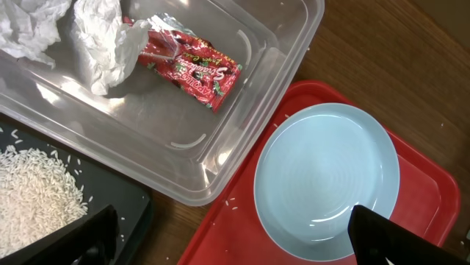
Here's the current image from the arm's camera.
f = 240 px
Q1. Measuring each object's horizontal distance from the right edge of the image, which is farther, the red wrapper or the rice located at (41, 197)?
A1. The rice

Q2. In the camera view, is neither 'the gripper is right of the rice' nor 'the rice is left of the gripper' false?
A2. Yes

